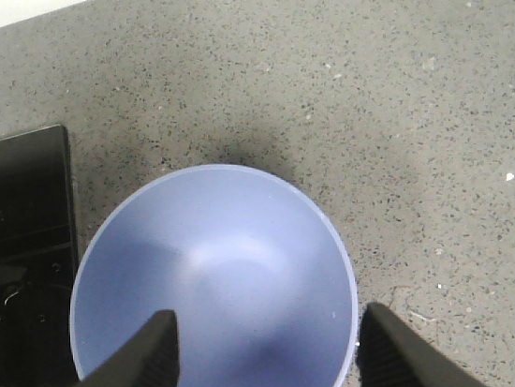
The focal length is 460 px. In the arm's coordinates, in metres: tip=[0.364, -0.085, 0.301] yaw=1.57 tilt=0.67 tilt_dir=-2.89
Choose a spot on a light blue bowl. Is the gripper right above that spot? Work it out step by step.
Light blue bowl: at (224, 245)
Where the gripper would land: (325, 343)
Error right in the picture: about -0.066 m
Error up in the picture: about 0.065 m
Picture right, in the arm's axes = (cos(yaw), sin(yaw)) = (cos(1.57), sin(1.57)) = (0.001, 1.000)
Picture up, in the arm's axes = (-sin(yaw), cos(yaw)) = (-1.000, 0.001)
Move = error right * picture right + error up * picture up = -0.066 * (0.001, 1.000) + 0.065 * (-1.000, 0.001) = (-0.065, -0.066) m
New position = tip + move = (0.364, -0.085) + (-0.065, -0.066) = (0.299, -0.151) m
Distance to move = sqrt((-0.065)^2 + (-0.066)^2) = 0.093 m
Lined up (within 0.02 m)? 0.093 >= 0.02, so no
